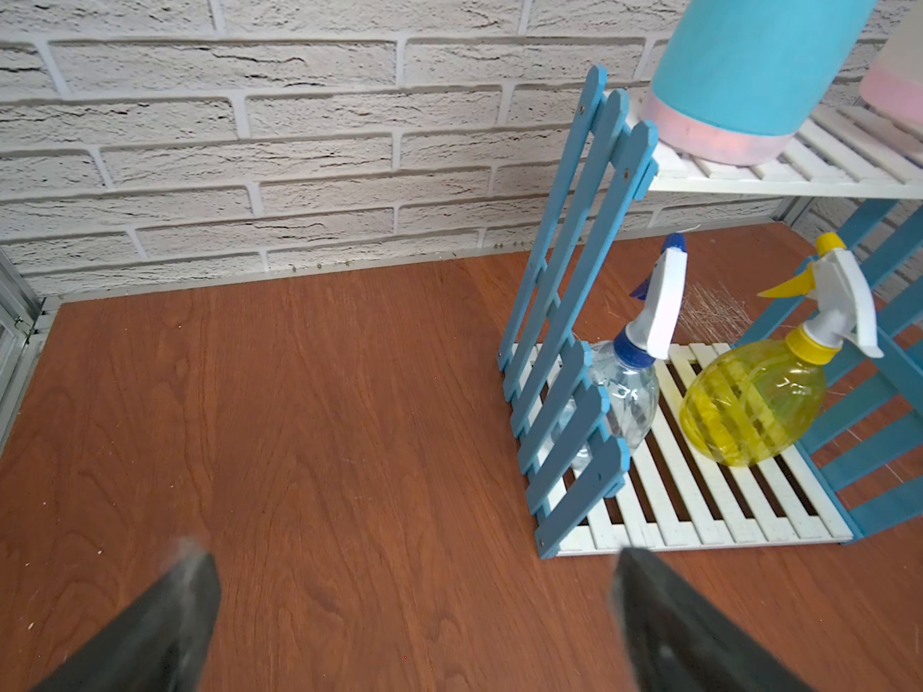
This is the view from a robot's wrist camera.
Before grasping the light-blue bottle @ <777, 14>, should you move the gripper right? Yep.
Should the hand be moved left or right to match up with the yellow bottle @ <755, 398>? right
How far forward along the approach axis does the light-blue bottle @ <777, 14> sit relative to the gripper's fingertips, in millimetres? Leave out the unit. 175
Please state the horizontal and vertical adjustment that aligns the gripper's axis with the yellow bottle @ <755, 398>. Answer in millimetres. right: 297 / down: 136
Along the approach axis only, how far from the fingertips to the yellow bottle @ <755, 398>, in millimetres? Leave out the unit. 246
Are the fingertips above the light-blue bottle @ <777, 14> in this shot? Nope.
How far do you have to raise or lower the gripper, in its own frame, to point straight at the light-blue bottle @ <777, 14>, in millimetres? up: 120
